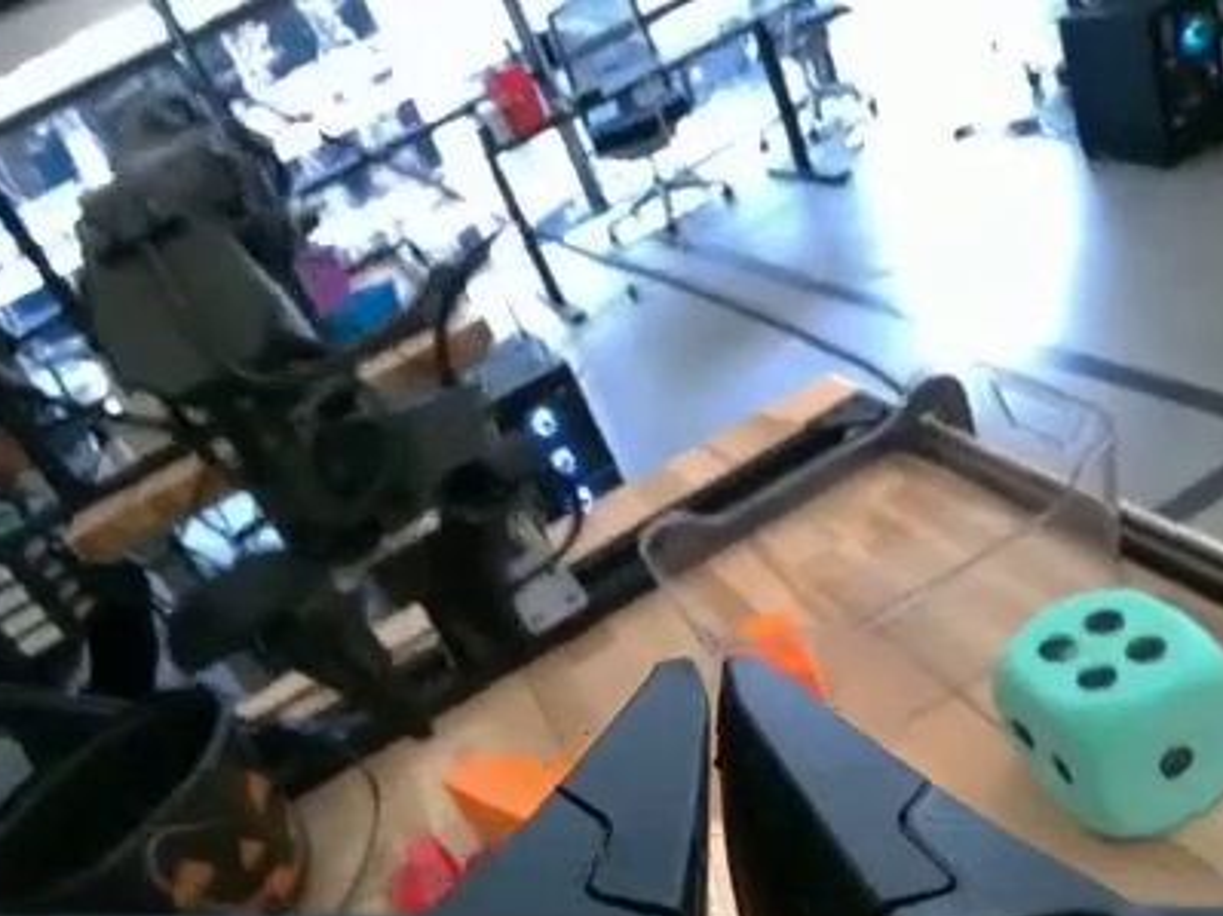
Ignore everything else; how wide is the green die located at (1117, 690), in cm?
10.0cm
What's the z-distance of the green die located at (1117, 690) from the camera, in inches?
16.5in
